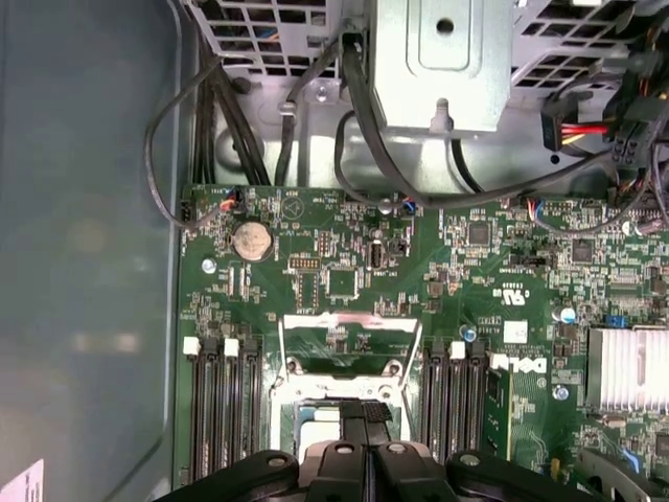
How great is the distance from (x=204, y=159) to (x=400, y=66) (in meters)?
0.136

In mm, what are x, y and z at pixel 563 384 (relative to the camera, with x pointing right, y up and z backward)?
(127, -71, -227)

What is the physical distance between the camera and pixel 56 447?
0.129m

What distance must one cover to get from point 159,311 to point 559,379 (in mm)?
218

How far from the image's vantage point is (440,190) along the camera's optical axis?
0.240 meters

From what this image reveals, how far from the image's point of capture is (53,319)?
0.126 m

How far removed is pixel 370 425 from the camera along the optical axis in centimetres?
13.3

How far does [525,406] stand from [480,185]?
12.6 centimetres

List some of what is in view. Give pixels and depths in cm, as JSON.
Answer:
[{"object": "green motherboard", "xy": [345, 263], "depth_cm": 22.5}, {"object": "cpu cover", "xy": [350, 320], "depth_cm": 22.4}, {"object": "metal bracket", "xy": [439, 63], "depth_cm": 14.3}]

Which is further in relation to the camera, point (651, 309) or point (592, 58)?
point (651, 309)

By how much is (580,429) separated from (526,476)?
163 mm

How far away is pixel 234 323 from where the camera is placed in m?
0.224

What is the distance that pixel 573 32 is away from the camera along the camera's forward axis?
0.578ft

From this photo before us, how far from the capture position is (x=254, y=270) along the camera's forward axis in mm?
224

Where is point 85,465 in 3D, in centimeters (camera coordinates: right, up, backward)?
(-8.8, -7.4, -14.5)

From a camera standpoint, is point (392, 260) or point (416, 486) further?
point (392, 260)

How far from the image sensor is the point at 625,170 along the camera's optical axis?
229 mm

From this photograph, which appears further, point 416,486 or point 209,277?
point 209,277
